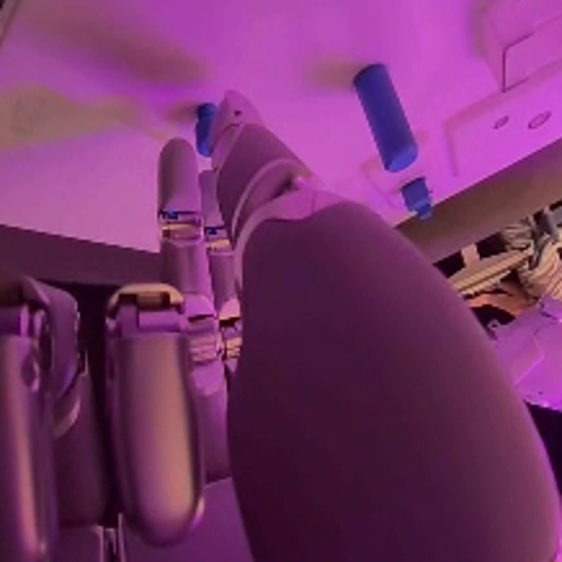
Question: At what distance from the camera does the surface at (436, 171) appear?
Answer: Roughly 28 cm.

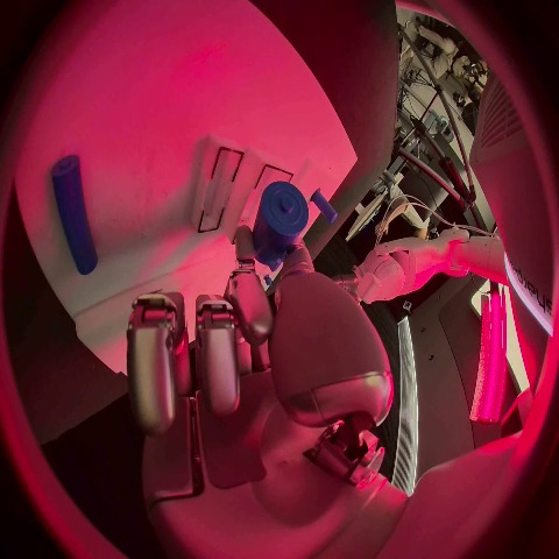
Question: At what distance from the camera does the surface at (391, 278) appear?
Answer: Roughly 31 cm.

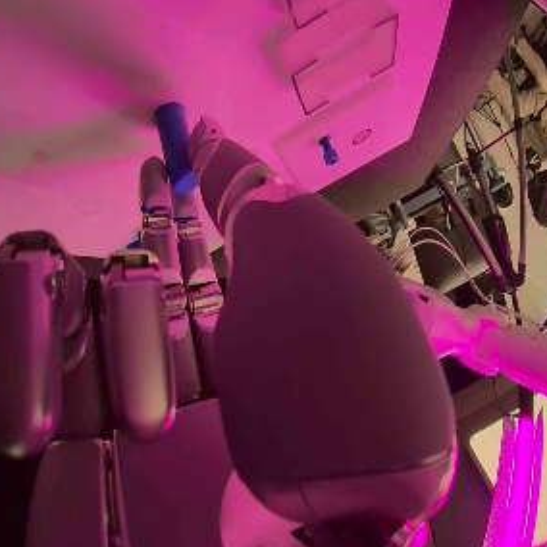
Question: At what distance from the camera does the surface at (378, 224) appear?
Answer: Roughly 154 cm.

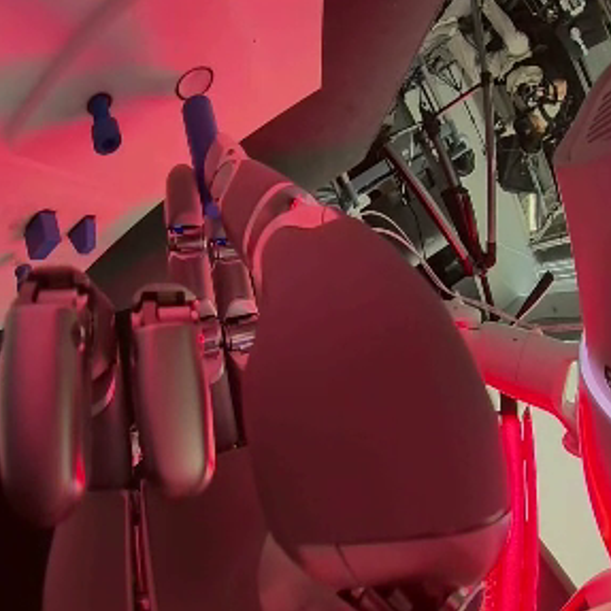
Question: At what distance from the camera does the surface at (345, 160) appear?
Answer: Roughly 54 cm.

